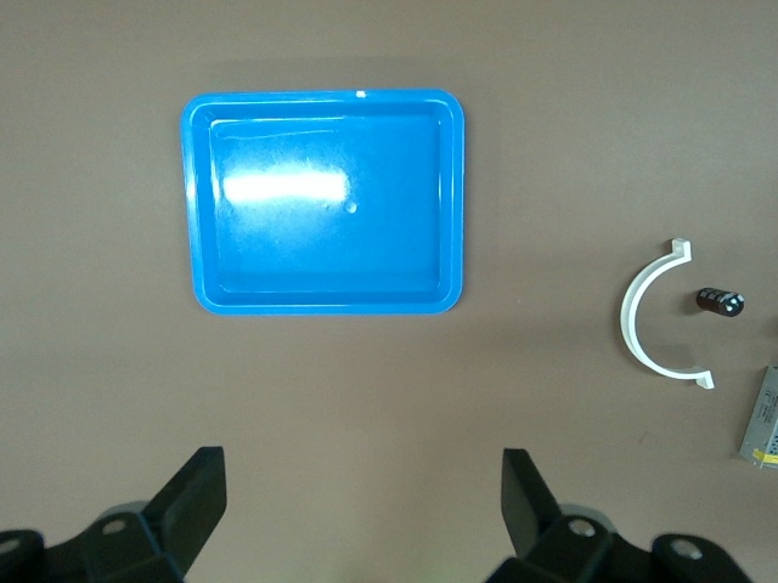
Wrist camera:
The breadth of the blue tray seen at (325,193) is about 33.2 centimetres.
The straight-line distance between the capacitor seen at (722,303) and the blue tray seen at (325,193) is 49.6 centimetres.
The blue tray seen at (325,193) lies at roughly 58.7 centimetres from the camera.
